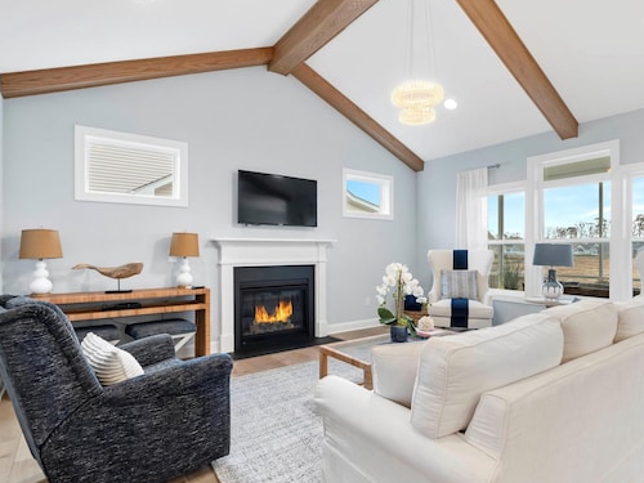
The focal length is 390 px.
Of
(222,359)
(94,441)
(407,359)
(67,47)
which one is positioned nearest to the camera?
(407,359)

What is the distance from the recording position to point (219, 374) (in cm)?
211

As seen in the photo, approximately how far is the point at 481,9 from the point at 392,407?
3.52 metres

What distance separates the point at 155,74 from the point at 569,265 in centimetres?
467

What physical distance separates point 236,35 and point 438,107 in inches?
99.2

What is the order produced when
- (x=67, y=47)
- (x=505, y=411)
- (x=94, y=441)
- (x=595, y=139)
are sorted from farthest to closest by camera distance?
(x=595, y=139), (x=67, y=47), (x=94, y=441), (x=505, y=411)

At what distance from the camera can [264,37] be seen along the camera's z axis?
173 inches

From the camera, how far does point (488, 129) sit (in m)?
5.09

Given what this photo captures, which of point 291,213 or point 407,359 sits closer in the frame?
point 407,359

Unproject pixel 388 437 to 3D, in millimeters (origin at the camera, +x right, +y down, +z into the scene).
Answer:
(225, 655, 1289)

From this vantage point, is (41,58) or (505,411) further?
(41,58)

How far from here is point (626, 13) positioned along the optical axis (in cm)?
303

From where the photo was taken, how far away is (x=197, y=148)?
4.52 metres

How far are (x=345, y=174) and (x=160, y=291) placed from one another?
294 centimetres

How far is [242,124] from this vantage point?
4816 millimetres

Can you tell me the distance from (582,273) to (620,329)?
3.32 m

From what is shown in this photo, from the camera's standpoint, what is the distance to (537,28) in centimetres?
348

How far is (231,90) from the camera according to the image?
4.73 metres

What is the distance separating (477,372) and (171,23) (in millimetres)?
3632

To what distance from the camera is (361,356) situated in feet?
12.6

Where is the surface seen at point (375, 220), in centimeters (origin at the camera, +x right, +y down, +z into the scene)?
(83, -31, 595)

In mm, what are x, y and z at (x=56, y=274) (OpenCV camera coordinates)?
(-2404, 310, 3778)

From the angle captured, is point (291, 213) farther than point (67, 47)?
Yes
